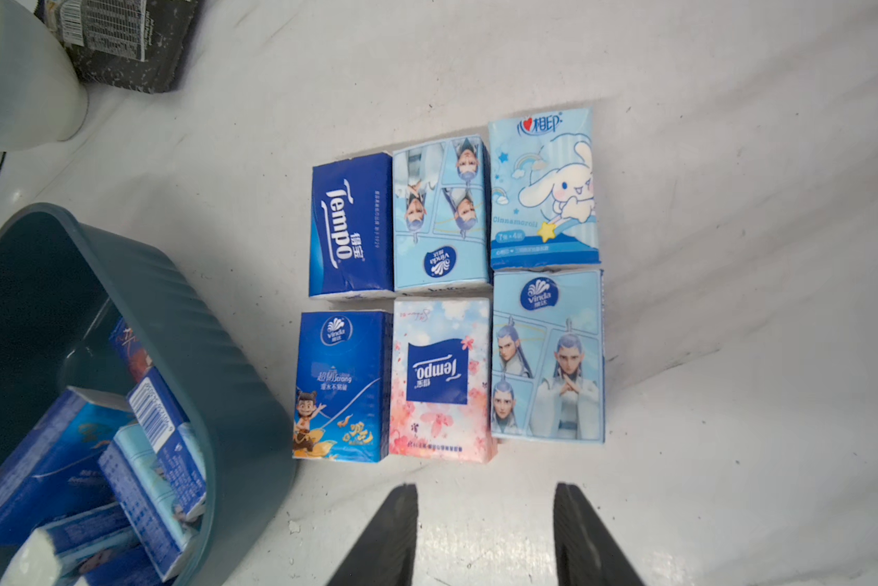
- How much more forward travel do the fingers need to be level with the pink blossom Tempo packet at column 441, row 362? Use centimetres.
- 8 centimetres
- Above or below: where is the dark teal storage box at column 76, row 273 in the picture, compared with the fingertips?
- above
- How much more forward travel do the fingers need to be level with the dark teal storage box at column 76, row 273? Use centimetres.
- 17 centimetres
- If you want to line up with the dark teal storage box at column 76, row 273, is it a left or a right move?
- left
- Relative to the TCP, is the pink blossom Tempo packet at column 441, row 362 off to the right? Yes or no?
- no
